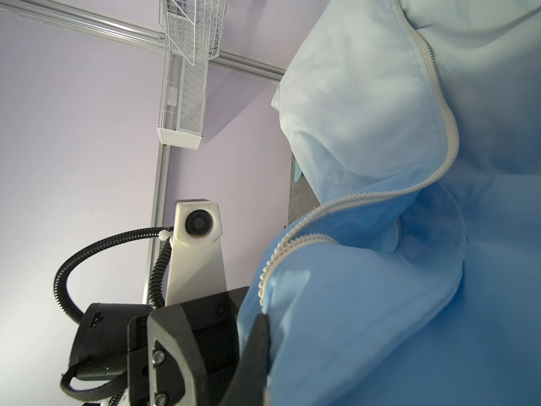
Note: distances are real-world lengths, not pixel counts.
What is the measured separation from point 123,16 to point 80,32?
0.128 m

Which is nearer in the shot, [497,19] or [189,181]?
[497,19]

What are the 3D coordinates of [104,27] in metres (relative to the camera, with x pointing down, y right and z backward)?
(-0.452, -0.455, -0.613)

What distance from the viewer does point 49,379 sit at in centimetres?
58.1

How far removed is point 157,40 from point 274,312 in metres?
0.812

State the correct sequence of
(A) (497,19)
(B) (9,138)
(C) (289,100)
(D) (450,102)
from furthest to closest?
1. (B) (9,138)
2. (C) (289,100)
3. (D) (450,102)
4. (A) (497,19)

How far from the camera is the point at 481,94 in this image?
20.3cm

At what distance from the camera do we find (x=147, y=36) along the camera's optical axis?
25.35 inches

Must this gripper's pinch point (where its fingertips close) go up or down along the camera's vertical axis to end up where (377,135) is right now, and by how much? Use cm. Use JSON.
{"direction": "up", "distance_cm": 12.6}

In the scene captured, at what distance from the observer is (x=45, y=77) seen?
0.585 m

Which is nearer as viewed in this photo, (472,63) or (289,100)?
(472,63)

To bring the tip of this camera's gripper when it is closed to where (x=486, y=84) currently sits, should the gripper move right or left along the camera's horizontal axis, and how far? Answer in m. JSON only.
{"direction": "right", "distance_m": 0.192}

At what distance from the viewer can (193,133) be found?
544 mm

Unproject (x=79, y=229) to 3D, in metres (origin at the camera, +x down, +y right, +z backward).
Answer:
(0.065, -0.503, -0.603)

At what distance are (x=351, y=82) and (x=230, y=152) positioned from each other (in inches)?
19.39

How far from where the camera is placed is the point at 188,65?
53.8 cm

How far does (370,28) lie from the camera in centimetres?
28.8

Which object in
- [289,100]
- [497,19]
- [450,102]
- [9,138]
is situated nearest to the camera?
[497,19]

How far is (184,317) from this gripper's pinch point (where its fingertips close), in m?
0.078

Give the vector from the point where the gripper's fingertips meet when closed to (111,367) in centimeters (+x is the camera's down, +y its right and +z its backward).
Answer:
(8.6, -13.8, -10.7)

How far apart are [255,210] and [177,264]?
575 mm

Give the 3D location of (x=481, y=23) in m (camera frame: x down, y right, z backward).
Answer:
(-0.150, 0.188, -0.197)

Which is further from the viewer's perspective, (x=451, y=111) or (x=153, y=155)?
(x=153, y=155)

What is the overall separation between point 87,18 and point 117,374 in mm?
803

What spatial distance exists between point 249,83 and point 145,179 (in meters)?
0.440

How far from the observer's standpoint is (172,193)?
2.227 feet

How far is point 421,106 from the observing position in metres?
0.240
